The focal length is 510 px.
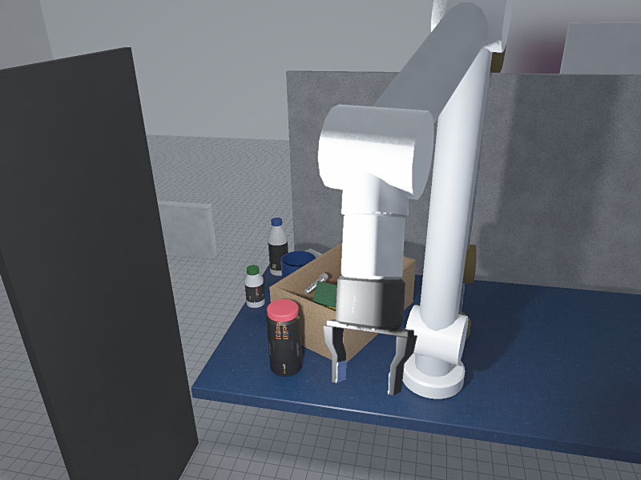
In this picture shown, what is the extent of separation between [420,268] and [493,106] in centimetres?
56.8

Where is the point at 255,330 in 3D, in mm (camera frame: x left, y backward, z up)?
(150, -1181, -209)

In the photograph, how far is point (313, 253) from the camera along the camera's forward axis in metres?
1.407

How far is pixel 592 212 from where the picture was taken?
1512mm

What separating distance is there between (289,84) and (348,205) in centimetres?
109.8

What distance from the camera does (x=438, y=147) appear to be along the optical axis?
2.701ft

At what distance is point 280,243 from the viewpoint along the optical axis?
1365mm

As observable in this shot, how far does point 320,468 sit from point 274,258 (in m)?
0.877

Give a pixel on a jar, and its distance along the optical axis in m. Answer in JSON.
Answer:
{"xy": [284, 337], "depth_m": 0.986}

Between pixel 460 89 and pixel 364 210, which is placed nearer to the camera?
pixel 364 210

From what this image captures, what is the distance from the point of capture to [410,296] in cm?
125.4

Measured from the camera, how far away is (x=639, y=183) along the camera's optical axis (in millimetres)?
1449

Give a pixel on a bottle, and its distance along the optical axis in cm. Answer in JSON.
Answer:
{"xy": [276, 246], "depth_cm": 136.5}

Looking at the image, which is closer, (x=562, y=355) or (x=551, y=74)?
(x=562, y=355)

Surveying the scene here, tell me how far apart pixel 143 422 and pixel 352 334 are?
817mm

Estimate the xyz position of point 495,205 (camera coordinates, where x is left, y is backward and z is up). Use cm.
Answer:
(-53.9, -156.4, 10.7)

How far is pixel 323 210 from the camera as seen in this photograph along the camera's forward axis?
1.695m

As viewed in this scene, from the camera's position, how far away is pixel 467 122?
78.5cm
